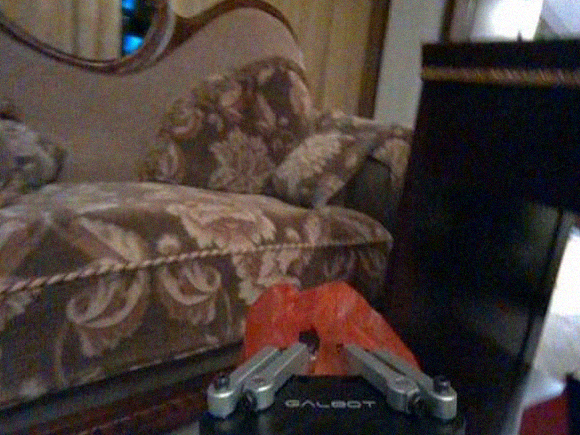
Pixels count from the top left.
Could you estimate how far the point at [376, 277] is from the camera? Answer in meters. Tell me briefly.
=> Estimated at 1.08 m.
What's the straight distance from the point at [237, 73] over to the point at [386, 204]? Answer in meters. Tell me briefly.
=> Approximately 0.78 m.
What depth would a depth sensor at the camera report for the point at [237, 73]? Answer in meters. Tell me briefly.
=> Around 1.47 m.
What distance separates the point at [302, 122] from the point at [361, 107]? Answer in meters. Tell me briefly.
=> Roughly 1.66 m.
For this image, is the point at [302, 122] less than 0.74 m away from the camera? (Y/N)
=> N
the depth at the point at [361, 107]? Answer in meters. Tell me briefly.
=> Looks like 3.12 m.
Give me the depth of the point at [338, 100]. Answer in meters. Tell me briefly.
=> About 2.97 m.
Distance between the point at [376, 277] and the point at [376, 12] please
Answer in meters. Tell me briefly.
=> I'd say 2.53 m.
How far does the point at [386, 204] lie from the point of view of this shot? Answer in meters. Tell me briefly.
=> About 1.21 m.
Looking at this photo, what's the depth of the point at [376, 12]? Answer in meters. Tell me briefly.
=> Approximately 3.01 m.
